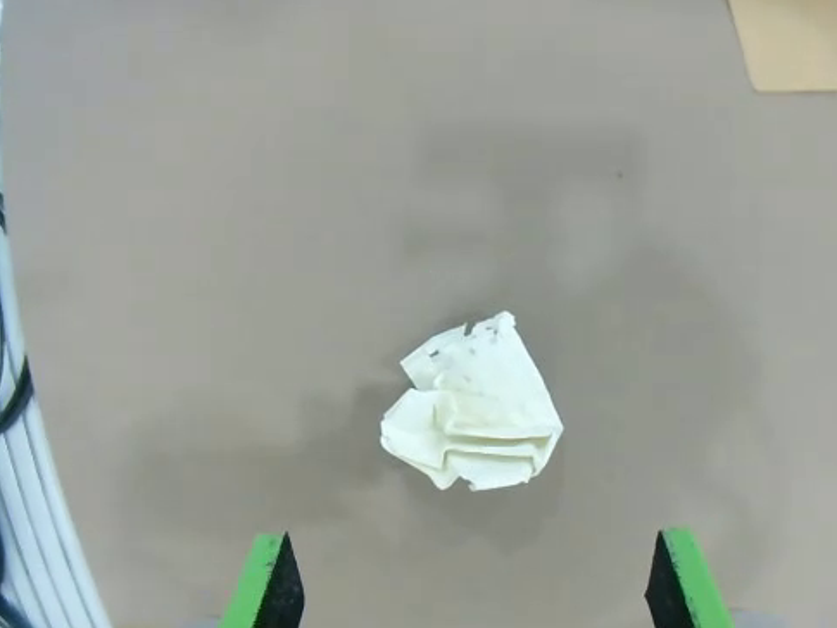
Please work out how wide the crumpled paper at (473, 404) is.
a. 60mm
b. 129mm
a
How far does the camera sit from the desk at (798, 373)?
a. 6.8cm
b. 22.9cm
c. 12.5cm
b
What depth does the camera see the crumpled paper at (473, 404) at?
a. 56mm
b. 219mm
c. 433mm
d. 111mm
b
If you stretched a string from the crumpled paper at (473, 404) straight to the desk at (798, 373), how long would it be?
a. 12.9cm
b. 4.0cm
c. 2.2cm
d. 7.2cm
a
